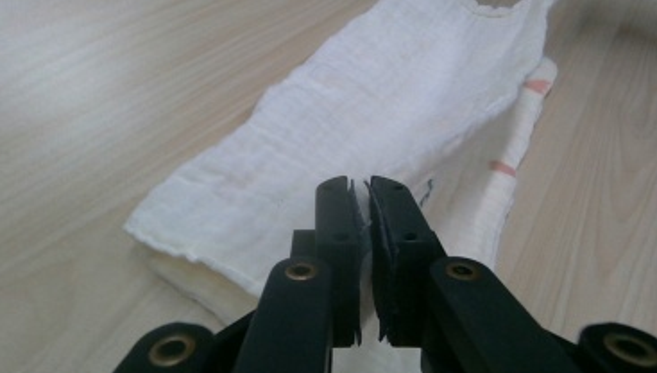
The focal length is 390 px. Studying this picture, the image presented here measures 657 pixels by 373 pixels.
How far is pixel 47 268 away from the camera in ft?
0.486

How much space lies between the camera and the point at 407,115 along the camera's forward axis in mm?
219

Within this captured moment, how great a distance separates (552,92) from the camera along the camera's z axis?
269 millimetres

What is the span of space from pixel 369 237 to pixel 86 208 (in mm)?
135

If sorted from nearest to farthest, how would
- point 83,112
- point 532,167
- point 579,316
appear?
1. point 579,316
2. point 83,112
3. point 532,167

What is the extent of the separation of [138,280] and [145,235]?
0.018m

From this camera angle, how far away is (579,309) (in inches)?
6.83

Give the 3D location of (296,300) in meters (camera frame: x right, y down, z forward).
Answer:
(-0.005, 0.019, 0.064)

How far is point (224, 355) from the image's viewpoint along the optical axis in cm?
6.2

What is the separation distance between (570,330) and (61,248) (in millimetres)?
214

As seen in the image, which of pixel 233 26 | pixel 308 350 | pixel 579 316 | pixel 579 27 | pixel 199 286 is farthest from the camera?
pixel 579 27

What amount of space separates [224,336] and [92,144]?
0.532 feet

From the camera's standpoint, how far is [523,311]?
6.1 cm

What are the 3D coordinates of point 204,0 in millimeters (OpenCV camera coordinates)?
(-88, -132, 274)

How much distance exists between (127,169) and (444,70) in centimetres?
19.4

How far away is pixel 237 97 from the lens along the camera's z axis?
220 mm

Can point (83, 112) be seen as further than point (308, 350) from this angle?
Yes

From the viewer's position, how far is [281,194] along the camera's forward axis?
17.3 centimetres

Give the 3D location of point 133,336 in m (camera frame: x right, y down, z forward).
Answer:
(-0.071, 0.054, 0.139)

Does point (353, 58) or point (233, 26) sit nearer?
point (353, 58)

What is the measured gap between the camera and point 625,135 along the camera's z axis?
25.3 centimetres

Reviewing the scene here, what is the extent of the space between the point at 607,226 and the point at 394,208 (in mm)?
176

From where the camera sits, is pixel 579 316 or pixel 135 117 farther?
pixel 135 117
